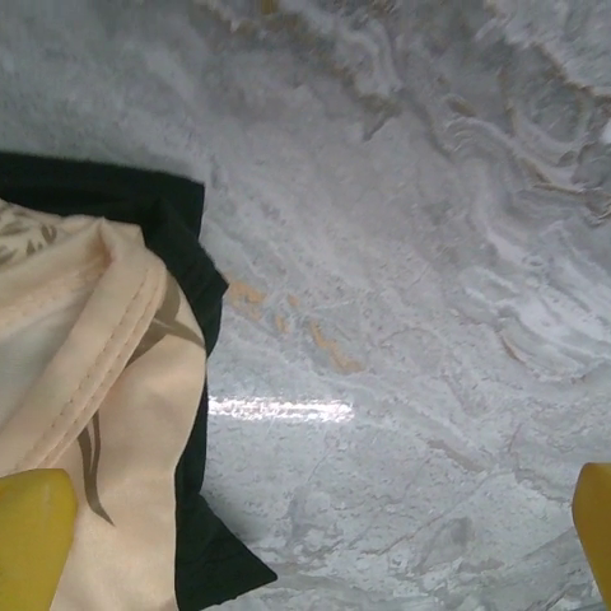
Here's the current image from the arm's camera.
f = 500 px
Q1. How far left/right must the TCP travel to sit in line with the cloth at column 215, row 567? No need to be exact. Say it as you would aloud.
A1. four centimetres to the left

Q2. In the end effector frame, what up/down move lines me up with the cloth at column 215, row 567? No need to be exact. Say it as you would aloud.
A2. nine centimetres down

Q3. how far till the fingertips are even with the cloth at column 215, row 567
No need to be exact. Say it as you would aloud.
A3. five centimetres

